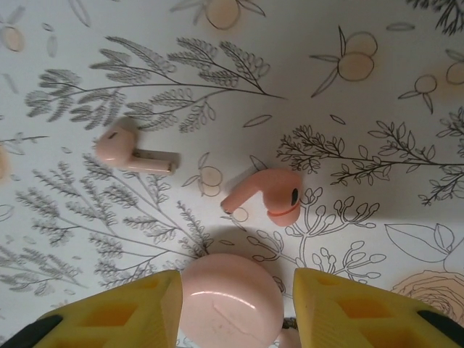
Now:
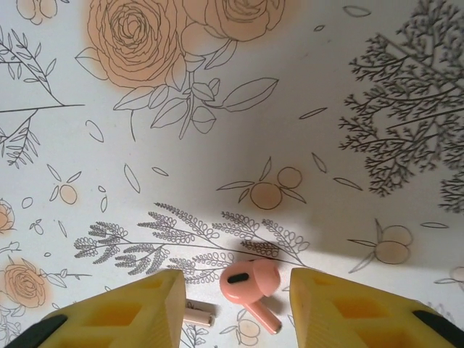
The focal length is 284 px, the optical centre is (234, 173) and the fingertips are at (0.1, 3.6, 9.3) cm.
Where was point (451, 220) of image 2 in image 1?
[417, 18]
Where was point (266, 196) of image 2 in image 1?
[223, 13]
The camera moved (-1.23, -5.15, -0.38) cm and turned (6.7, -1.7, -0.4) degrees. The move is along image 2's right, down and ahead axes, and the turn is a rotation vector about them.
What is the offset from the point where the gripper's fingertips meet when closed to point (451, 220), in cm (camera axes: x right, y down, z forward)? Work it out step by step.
Match in image 1: (417, 18)
Lens distortion: small
Without the rotation = (417, 18) rotated by (-6.7, 1.7, 0.4) degrees = (420, 57)
Shift in y = 57 - 220 = -163 px
Pixels from centre = 57 - 173 = -116 px
Depth = (focal length * move down - pixels from centre * move ahead) / shift = (284 * (-5.15) - (-116) * (-0.38)) / (-163) = (-1462.6 - 44.08) / (-163) = -1506.68 / (-163) = 9.2 cm
Right of the camera = (x - centre x) * depth / focal length = (451 - 234) * 9.2 / 284 = 7.0 cm
Down from the camera = (y - centre y) * depth / focal length = (220 - 173) * 9.2 / 284 = 1.5 cm
Offset = (right, down, depth) - fingertips = (7.0, 1.5, 9.2) - (0.1, 3.6, 9.3) = (6.9, -2.1, -0.1) cm
Between the fingers? no
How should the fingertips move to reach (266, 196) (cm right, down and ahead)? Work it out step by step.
Match in image 1: (223, 13)
Lens distortion: small
Without the rotation = (223, 13) rotated by (-6.7, 1.7, 0.4) degrees = (233, 54)
Shift in y = 54 - 196 = -142 px
Pixels from centre = 54 - 173 = -119 px
Depth = (focal length * move down - pixels from centre * move ahead) / shift = (284 * (-5.15) - (-119) * (-0.38)) / (-142) = (-1462.6 - 45.22) / (-142) = -1507.82 / (-142) = 10.6 cm
Right of the camera = (x - centre x) * depth / focal length = (266 - 234) * 10.6 / 284 = 1.2 cm
Down from the camera = (y - centre y) * depth / focal length = (196 - 173) * 10.6 / 284 = 0.9 cm
Offset = (right, down, depth) - fingertips = (1.2, 0.9, 10.6) - (0.1, 3.6, 9.3) = (1.1, -2.7, 1.3) cm
Between the fingers? no
